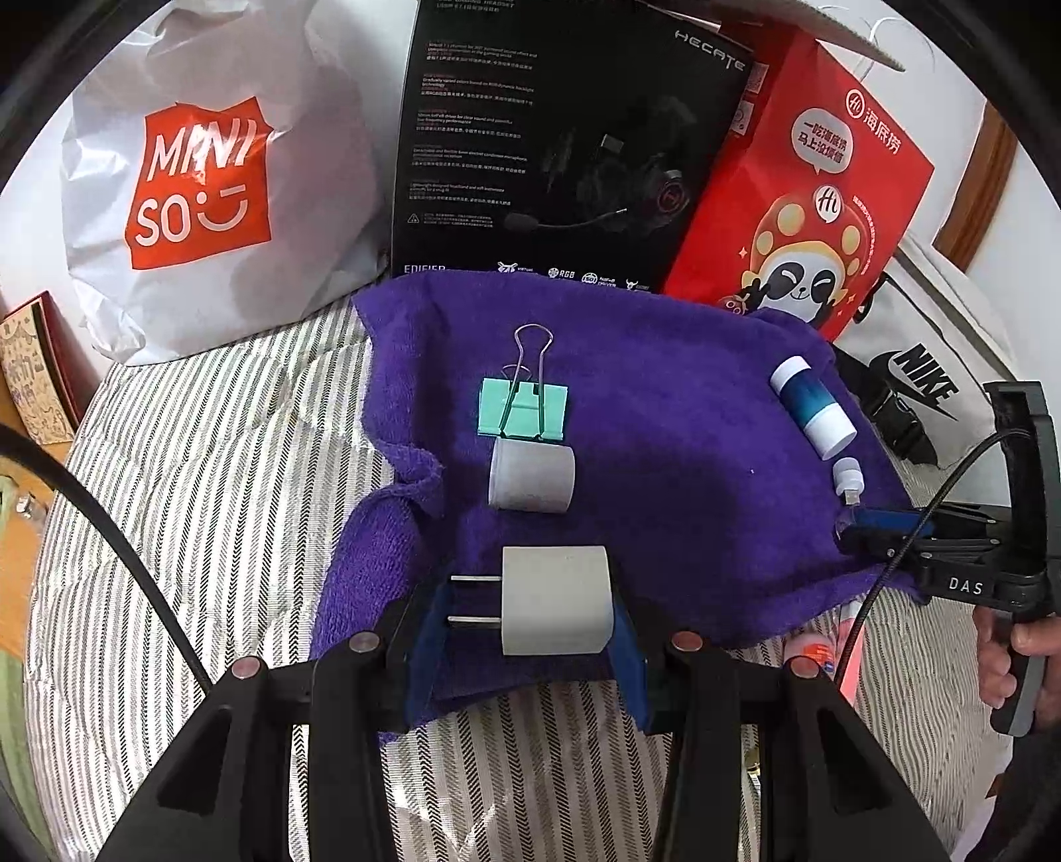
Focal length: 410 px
From the camera's view, compared with the purple towel at x=713, y=501, is the green binder clip right or left? Left
Looking at the picture, would you say the purple towel at x=713, y=501 is left or right of the white roll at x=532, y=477? Right
Does the width of the white roll exceed 1.9 centimeters? Yes
